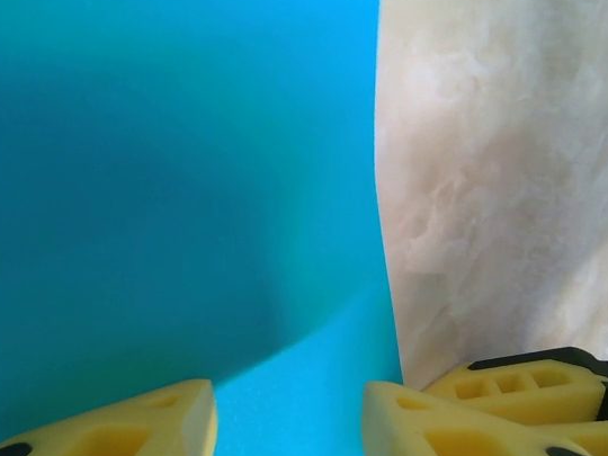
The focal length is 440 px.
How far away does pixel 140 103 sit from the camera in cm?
7.1

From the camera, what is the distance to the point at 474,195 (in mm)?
143

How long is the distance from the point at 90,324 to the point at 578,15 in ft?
0.615

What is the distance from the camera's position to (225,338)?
0.091 meters

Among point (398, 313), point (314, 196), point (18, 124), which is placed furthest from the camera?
point (398, 313)

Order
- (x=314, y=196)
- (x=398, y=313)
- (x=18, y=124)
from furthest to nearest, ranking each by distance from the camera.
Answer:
(x=398, y=313) > (x=314, y=196) > (x=18, y=124)

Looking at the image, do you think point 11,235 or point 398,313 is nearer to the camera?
point 11,235

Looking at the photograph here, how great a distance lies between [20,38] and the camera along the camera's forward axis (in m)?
0.060

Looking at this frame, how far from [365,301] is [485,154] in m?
0.064

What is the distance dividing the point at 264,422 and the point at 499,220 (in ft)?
0.348

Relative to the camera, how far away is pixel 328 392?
0.378 feet

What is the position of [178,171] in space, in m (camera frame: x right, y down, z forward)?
(-0.022, -0.010, 0.078)

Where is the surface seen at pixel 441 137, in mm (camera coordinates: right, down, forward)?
(39, -25, 127)

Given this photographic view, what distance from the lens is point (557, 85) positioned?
165 millimetres

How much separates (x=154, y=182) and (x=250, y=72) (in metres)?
0.028

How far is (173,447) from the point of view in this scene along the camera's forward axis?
65mm

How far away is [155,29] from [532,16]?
0.415 ft

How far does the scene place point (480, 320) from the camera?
0.533 feet

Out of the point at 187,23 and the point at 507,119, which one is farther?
the point at 507,119

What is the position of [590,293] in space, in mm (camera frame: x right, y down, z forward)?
(148, 34, 233)

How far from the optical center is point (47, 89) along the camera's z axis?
2.47 inches

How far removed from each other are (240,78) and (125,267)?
40 millimetres

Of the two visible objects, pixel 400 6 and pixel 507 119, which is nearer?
pixel 400 6
